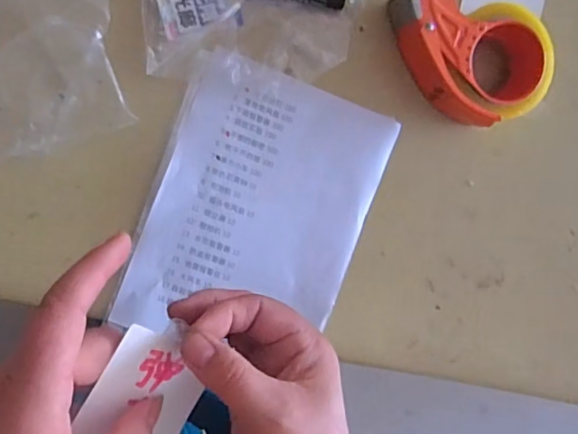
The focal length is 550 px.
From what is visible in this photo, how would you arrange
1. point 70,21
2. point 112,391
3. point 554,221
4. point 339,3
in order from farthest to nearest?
point 554,221, point 339,3, point 70,21, point 112,391

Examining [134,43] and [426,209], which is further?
[426,209]

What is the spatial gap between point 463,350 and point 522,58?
31.6 cm

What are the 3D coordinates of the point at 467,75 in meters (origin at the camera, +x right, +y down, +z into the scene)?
(0.173, -0.138, 0.539)

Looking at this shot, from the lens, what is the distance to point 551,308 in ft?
2.082

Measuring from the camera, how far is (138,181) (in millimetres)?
539

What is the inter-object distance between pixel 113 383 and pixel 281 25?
381 mm

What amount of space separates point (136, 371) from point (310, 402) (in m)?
0.090

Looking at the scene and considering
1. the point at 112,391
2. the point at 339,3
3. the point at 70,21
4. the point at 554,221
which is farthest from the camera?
the point at 554,221

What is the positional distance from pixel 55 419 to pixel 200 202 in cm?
34.4

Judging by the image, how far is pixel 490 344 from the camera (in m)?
0.624

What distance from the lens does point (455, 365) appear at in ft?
2.025

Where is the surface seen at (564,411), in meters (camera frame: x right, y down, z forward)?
(0.789, 0.558, 1.599)

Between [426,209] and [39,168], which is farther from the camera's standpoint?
[426,209]

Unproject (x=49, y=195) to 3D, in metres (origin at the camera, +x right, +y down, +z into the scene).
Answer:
(-0.241, -0.022, 0.542)

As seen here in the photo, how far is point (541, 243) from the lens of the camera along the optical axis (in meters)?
0.632

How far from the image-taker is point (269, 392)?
27.0 centimetres

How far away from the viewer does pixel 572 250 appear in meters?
0.637

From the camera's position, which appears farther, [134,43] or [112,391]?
[134,43]

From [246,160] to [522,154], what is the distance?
0.309m

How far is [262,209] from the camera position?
56.9 centimetres

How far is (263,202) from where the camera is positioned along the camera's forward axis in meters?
0.569

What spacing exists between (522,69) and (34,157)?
1.591ft
